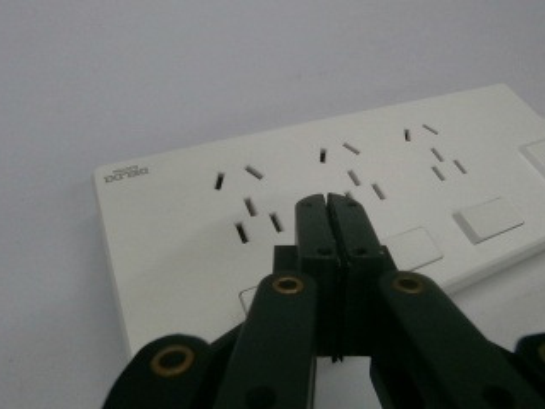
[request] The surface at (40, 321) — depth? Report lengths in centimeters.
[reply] 12.7
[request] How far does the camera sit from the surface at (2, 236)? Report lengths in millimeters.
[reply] 143
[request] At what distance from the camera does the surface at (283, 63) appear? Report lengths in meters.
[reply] 0.222
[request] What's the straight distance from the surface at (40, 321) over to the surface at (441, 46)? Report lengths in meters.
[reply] 0.282
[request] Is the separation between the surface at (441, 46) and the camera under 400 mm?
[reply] yes
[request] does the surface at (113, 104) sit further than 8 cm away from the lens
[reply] yes
